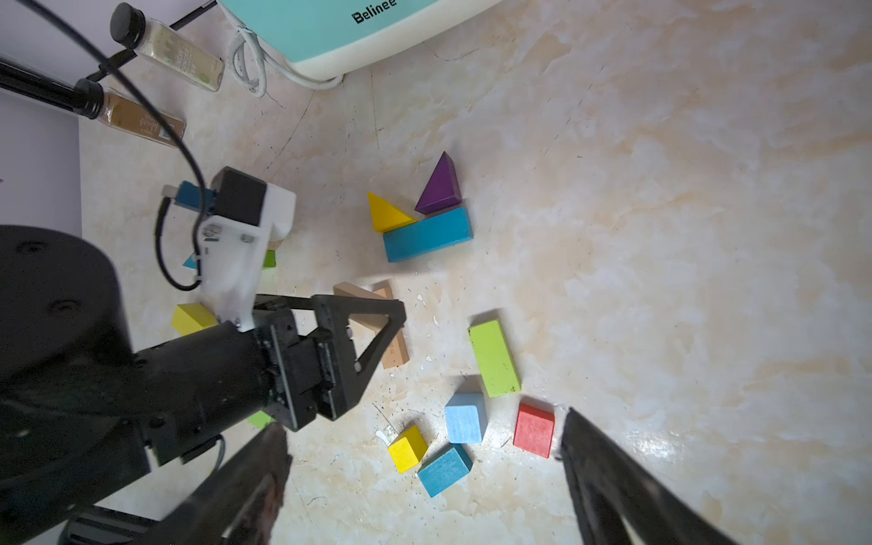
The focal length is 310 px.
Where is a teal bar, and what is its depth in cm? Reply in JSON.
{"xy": [446, 230], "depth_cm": 29.9}
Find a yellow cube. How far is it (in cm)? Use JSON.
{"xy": [407, 451], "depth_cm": 29.5}
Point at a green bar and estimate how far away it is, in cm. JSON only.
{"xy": [486, 335], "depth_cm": 28.1}
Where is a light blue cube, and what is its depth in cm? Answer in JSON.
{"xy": [464, 409], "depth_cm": 27.1}
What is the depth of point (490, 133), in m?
0.303
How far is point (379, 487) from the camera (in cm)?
33.1
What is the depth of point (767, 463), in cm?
22.1
